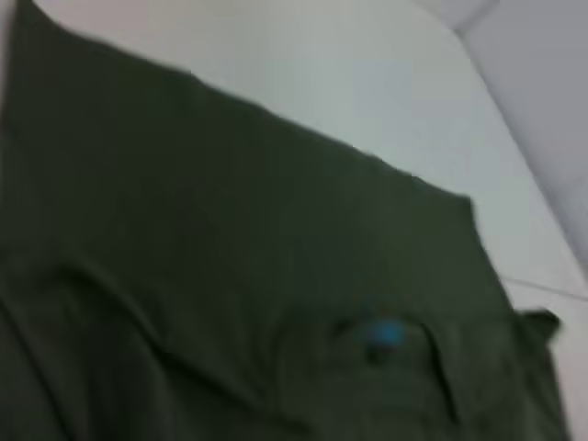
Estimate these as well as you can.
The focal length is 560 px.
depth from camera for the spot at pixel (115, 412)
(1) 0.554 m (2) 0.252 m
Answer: 2
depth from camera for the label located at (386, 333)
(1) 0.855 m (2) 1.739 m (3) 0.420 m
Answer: 3
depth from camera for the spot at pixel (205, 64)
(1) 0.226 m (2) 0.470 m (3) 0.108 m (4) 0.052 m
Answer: 2
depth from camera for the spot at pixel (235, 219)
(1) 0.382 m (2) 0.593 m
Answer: 1
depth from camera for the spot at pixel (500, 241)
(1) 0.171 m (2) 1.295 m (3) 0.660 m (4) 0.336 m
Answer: 3
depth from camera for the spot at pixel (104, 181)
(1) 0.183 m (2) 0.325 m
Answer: 2
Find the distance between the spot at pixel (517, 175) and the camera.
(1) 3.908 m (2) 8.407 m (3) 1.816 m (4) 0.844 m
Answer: 4
